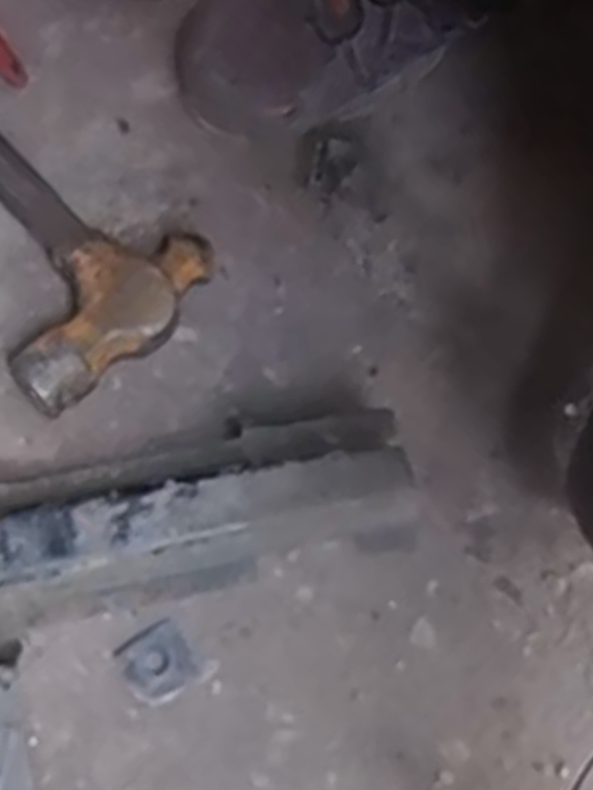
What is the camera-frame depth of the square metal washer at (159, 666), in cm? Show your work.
Edge pixels: (127, 685), (189, 641)
Real size parallel to the image plane ~ 3.7 cm
Size in the image = sqrt((189 - 127)**2 + (685 - 641)**2) = 76 px
Focal length ~ 1150 px
Depth = focal length * real size / size in the image = 1150 * 3.7 / 76 = 56.0 cm
